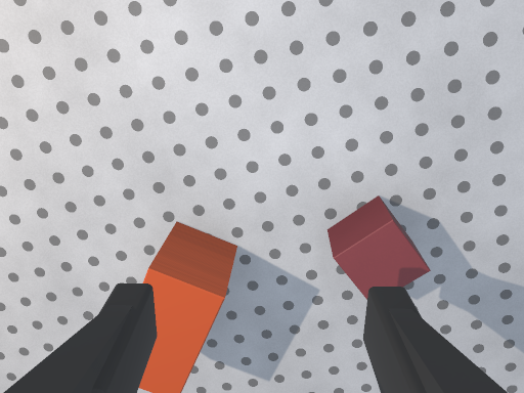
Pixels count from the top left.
Centering the tool tip on the block at [184, 303] calls for a sideways translation of 0.032m left.
To center on the block at [376, 249], the arm must translate right.
To point right at pixel [20, 78], I need to shift 0.113m left and 0.043m up.
From the fingertips, the distance to pixel [201, 302] comes to 0.084m.
In the left-right direction, pixel [486, 16] is displaced from the claw by 0.095m right.
In end-effector coordinates, the vertical delta from the gripper's pointing axis to pixel [486, 16] is 0.069m up.
